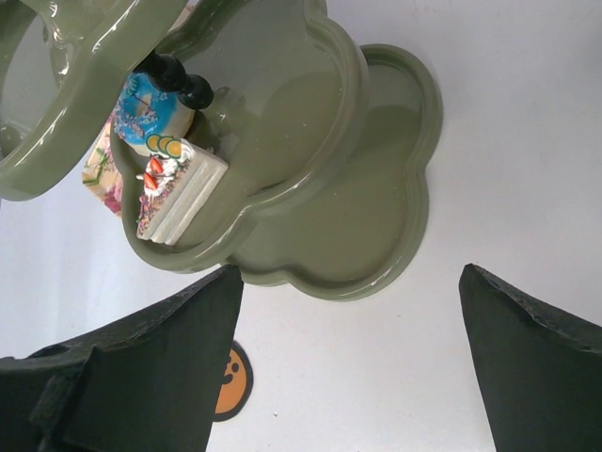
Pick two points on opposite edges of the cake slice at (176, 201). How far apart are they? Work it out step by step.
Actual span ~ 7.1 cm
Endpoints: (167, 244), (189, 144)
Span in the image = sqrt((189 - 167)**2 + (244 - 144)**2) = 102 px
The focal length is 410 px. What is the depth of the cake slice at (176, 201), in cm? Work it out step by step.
Distance from the camera = focal length * actual span / span in the image = 410 * 7.1 / 102 = 28.5 cm
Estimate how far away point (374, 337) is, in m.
0.345
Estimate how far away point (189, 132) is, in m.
0.303
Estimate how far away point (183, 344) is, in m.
0.097
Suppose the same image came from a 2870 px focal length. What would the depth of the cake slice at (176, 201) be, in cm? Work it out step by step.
Distance from the camera = focal length * actual span / span in the image = 2870 * 7.1 / 102 = 199.8 cm
